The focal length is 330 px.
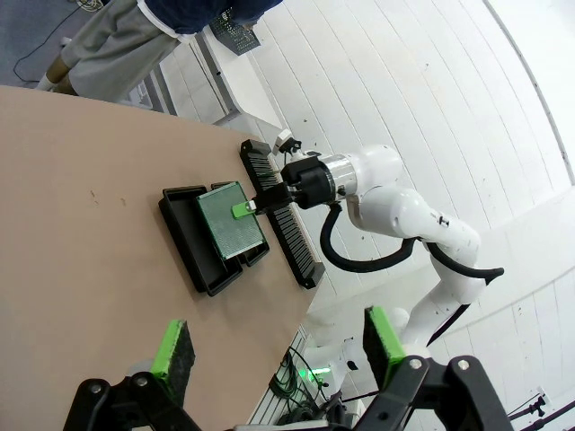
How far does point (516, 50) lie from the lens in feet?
5.284

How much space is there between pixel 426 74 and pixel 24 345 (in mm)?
2249

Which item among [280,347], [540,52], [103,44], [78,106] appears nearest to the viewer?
[78,106]

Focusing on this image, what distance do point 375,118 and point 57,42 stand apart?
2.117 metres

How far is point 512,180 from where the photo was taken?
1.739 metres

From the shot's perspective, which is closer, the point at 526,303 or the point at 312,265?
the point at 312,265

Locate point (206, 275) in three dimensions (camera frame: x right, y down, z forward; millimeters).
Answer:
(-141, 98, 557)

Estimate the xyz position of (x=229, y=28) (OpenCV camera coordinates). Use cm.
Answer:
(-26.5, -89.3, 132.4)

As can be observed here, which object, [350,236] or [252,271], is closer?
[252,271]

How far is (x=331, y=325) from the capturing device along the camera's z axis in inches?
85.64

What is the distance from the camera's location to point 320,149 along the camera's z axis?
2.089 meters

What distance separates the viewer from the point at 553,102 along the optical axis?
156.9 centimetres

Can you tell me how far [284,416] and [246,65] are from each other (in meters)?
1.564

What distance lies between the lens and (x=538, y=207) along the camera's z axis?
169.5cm

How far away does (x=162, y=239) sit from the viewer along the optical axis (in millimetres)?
492

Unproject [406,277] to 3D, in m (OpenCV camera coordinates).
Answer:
(0.788, 0.377, 2.015)

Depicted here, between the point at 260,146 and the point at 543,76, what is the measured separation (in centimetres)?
206.8

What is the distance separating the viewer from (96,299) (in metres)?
0.332

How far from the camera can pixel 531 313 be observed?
5.823ft

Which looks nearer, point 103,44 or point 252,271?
point 252,271

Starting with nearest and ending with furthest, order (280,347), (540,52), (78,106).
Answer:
(78,106), (280,347), (540,52)

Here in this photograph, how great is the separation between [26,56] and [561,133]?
3331mm

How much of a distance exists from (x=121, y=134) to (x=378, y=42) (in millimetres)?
1961
